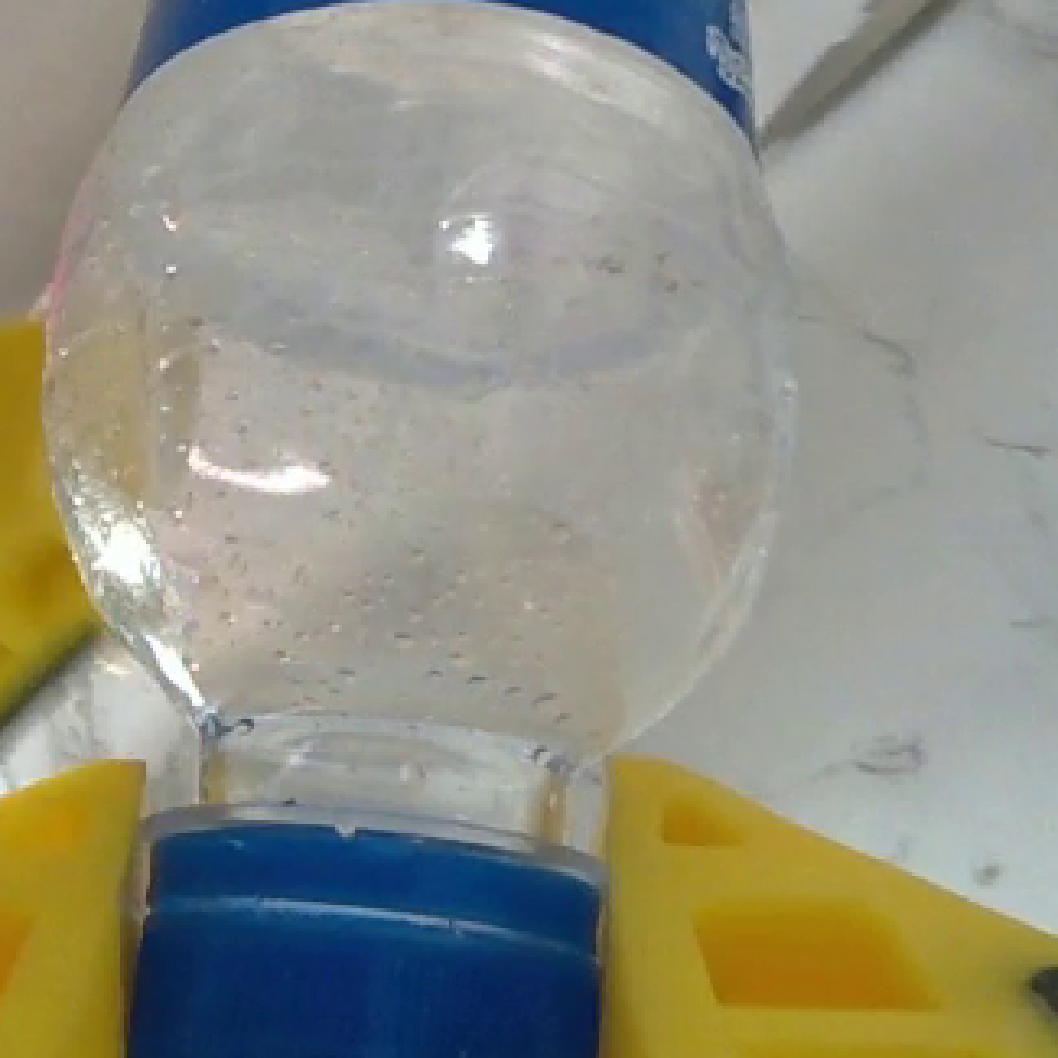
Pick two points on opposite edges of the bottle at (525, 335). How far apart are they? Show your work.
Real size: about 5.3 cm
Edges: (50, 335), (782, 335)
Apparent size = 782 - 50 = 732 px
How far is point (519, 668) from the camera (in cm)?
7.8
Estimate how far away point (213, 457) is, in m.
0.080
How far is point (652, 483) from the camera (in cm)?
8.3
